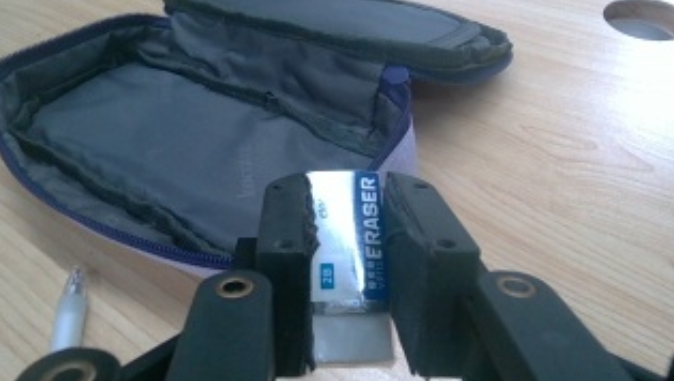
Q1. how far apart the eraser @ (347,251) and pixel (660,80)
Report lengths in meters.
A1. roughly 0.259 m

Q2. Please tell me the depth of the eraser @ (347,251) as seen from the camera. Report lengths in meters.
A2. Roughly 0.096 m.

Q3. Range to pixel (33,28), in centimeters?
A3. That's 33.9 cm.

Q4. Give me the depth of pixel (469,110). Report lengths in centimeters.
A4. Depth: 26.0 cm.

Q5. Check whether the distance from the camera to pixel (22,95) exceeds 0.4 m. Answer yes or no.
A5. No

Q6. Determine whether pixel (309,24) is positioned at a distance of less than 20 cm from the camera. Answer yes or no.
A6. No

